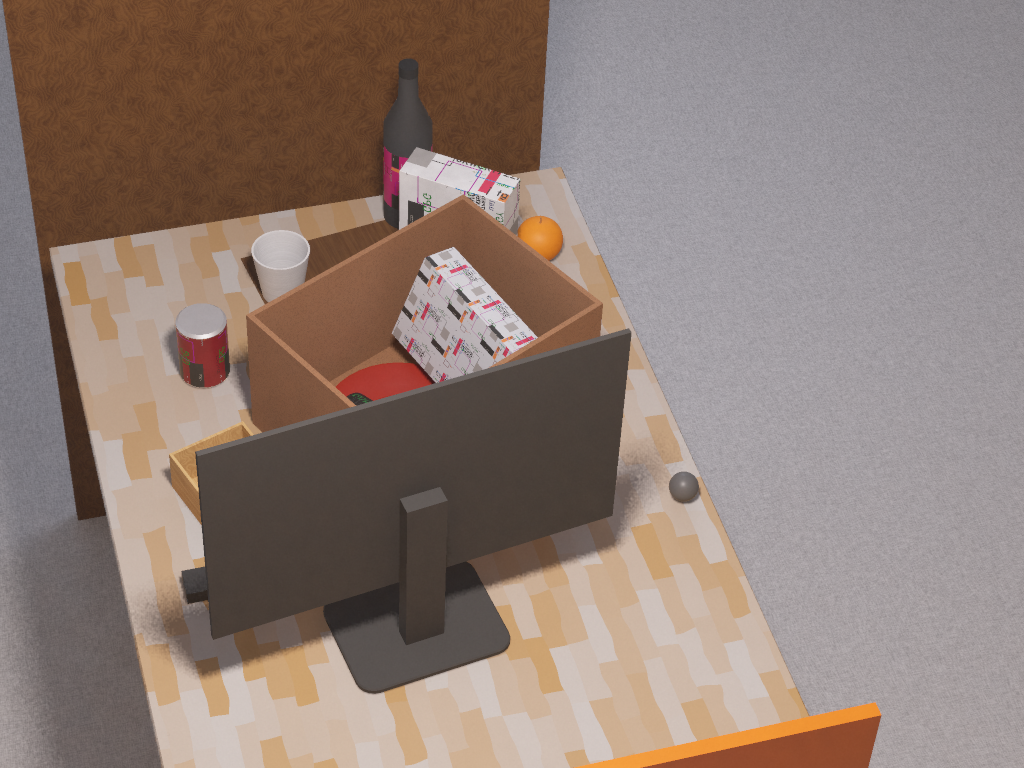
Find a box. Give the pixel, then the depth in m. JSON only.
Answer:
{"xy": [457, 320], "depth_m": 3.353}

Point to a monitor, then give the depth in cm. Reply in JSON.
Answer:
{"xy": [411, 507], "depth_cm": 295.3}

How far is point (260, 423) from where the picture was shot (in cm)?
340.2

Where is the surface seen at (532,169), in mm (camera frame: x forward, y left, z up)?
(4031, -35, 368)

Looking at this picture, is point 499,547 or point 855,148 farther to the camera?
point 855,148

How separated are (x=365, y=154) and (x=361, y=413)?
3.800 feet

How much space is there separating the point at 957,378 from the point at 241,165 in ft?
5.280

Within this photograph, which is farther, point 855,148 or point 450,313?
point 855,148

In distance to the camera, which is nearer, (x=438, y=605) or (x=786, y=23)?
(x=438, y=605)

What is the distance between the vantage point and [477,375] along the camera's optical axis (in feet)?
9.395

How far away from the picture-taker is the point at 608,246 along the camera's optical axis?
4.914 m

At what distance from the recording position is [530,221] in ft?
11.989

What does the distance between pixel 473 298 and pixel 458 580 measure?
0.408m

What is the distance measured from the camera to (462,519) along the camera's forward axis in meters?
3.047

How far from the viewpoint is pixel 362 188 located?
3953 mm

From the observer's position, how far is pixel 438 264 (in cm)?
336.1

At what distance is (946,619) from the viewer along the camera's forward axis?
4.254 meters

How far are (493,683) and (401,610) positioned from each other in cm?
15.6

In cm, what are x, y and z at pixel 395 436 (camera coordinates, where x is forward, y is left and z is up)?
(287.8, 14.3, -6.4)
